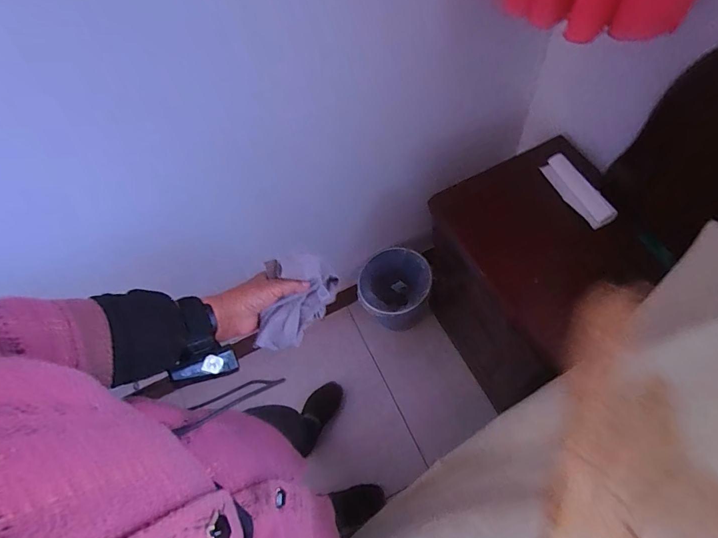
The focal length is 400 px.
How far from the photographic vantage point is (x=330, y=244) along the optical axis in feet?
3.539

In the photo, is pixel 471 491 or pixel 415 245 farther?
pixel 415 245

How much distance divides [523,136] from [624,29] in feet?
1.072

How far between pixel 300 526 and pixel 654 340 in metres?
0.520

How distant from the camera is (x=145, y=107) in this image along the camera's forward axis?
0.647m

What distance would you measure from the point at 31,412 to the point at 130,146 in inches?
24.55

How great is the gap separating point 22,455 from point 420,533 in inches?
24.07

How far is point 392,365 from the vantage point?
130.2 centimetres

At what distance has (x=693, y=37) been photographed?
0.518 m

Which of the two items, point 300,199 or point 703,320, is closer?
point 703,320

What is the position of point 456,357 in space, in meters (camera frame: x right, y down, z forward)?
(0.319, 0.287, 1.243)

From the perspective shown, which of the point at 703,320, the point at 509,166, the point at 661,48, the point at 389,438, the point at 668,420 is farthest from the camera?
the point at 389,438

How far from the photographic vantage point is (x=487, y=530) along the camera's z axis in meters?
0.584

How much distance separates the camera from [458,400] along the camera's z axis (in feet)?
3.927

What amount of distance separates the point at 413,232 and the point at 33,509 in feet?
3.414

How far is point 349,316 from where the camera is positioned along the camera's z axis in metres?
1.346

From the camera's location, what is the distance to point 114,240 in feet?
2.837

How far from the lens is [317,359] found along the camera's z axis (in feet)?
4.375

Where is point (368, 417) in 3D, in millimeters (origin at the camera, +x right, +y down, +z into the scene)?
(38, 483, 1258)

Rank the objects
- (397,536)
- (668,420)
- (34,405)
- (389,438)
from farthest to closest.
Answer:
(389,438)
(397,536)
(668,420)
(34,405)

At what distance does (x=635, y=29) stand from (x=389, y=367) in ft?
3.453

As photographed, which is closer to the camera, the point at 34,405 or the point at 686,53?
the point at 34,405

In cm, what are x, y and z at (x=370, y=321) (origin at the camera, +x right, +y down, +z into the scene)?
(4.7, 18.1, 133.5)
